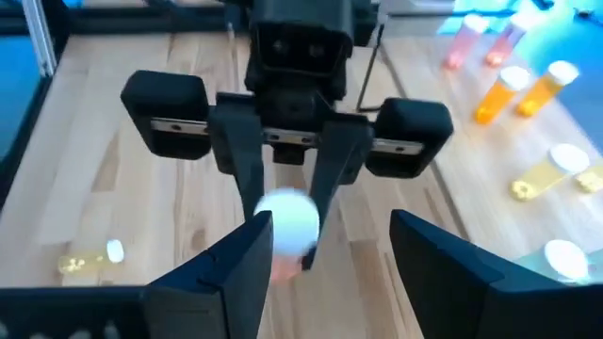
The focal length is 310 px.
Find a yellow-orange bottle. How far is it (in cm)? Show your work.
Pixel: (562, 73)
Opposite edges: (537, 81), (553, 97)
Apparent span = sqrt((553 - 537)**2 + (97 - 81)**2) = 23 px
True span ~ 2.4 cm
Distance = focal length * true span / apparent span = 310 * 2.4 / 23 = 32.3 cm
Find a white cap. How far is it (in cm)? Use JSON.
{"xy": [568, 156], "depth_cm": 25.3}
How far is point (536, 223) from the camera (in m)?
0.289
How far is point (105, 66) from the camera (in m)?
0.546
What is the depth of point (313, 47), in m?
0.154
